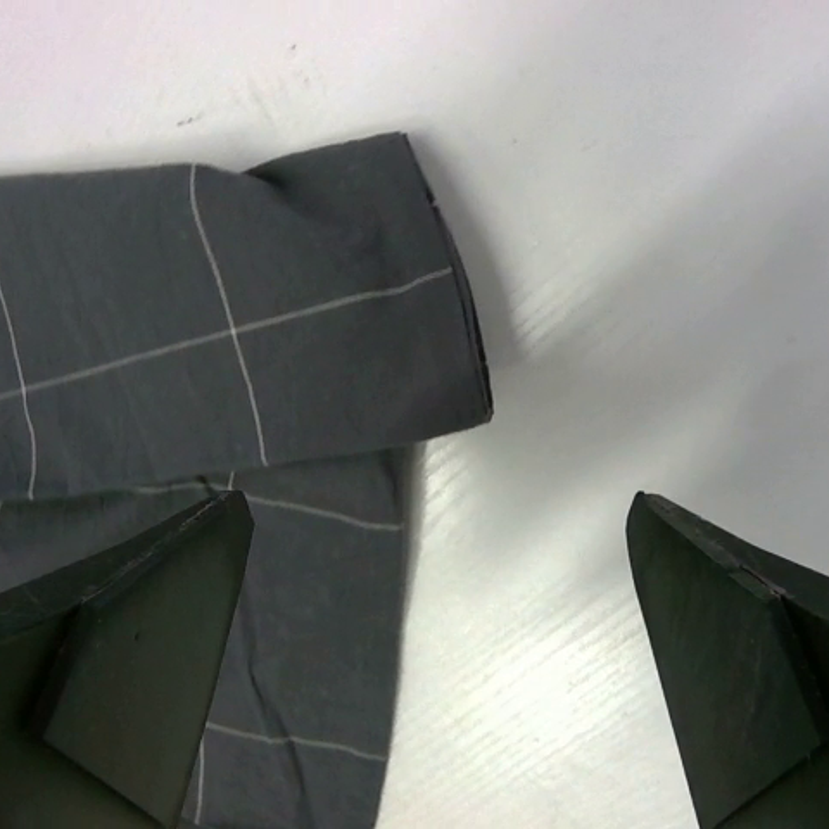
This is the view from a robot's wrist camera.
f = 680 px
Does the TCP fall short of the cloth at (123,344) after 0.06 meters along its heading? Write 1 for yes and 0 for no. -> 1
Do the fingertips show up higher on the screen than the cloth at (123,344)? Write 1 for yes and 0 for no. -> 0.
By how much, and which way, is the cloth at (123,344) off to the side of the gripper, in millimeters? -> 107 millimeters to the left.
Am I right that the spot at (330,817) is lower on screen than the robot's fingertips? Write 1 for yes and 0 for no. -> 1.
